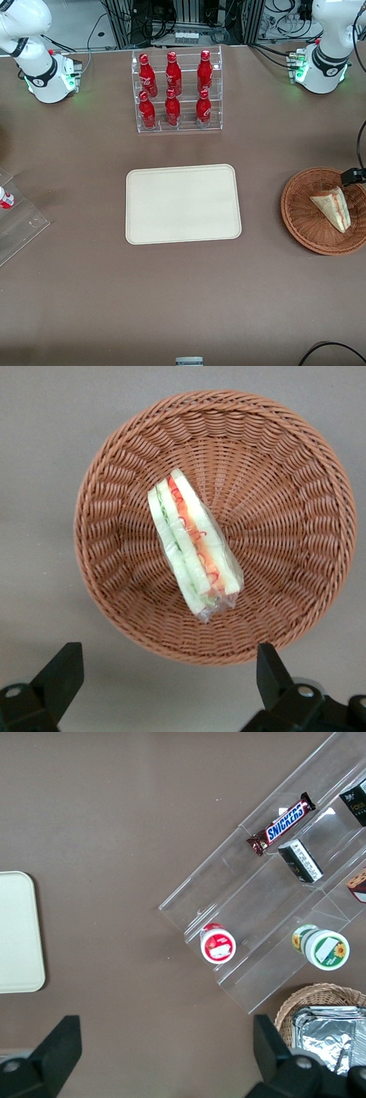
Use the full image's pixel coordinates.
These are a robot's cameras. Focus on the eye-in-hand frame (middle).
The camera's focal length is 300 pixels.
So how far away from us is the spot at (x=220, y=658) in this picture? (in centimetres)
Depth: 34.3 centimetres.

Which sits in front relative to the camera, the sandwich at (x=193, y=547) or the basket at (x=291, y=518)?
That's the sandwich.

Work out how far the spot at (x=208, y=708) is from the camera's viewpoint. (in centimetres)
About 42.5 centimetres from the camera.

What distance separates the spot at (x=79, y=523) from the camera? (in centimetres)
The spot at (x=79, y=523) sits about 31.0 centimetres away.

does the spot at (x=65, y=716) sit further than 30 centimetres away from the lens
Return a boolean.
true

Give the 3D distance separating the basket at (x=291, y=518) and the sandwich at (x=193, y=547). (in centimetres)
That's roughly 14.2 centimetres.

